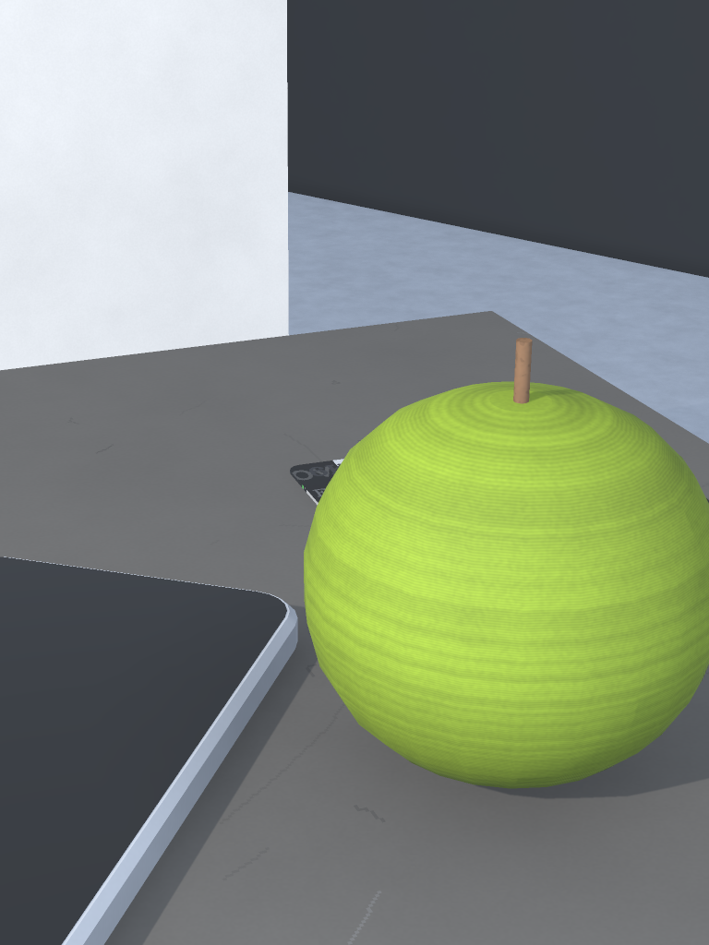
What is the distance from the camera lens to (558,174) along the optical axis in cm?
392.8

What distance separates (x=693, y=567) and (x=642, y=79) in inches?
142.27

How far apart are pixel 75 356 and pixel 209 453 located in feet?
0.987

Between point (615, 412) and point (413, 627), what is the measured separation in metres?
0.051

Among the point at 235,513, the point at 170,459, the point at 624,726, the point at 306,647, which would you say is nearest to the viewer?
the point at 624,726

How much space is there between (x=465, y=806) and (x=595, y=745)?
1.16 inches

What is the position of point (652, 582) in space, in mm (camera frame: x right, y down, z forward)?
(45, 16, 255)

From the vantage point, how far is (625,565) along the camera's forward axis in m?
0.253

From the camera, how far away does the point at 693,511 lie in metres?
0.266

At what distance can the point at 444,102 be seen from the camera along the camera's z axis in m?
4.070

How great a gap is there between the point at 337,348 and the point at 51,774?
24.3 centimetres

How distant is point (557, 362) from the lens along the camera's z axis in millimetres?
486

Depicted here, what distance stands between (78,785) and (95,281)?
1.483 feet

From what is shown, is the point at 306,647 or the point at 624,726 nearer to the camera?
the point at 624,726

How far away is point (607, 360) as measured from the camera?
3240 mm

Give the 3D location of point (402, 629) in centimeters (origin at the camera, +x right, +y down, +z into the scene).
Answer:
(0.7, 2.4, 25.6)

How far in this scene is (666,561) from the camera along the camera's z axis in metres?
0.257

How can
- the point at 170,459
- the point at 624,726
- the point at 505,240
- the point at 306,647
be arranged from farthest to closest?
the point at 505,240, the point at 170,459, the point at 306,647, the point at 624,726

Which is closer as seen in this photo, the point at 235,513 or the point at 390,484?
the point at 390,484

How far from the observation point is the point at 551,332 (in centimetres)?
339.3

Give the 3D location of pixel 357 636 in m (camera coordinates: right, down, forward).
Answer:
(0.001, 0.025, 0.262)

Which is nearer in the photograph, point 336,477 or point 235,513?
point 336,477

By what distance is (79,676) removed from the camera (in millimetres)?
301
